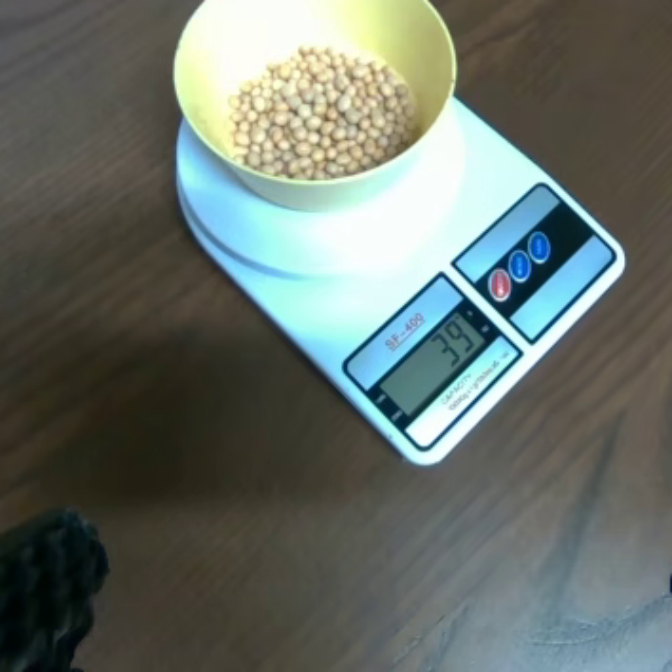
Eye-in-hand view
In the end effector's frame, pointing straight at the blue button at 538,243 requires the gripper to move down.
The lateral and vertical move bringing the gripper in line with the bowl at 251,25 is 2.6 inches left and 2.9 inches up.
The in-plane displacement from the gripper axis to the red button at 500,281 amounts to 2.0 inches right and 1.5 inches down.
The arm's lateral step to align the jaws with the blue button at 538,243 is 2.8 inches right.
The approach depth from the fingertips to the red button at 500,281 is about 8.2 inches.
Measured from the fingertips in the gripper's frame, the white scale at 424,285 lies 0.6 inches right, 1.5 inches down and 8.0 inches forward.
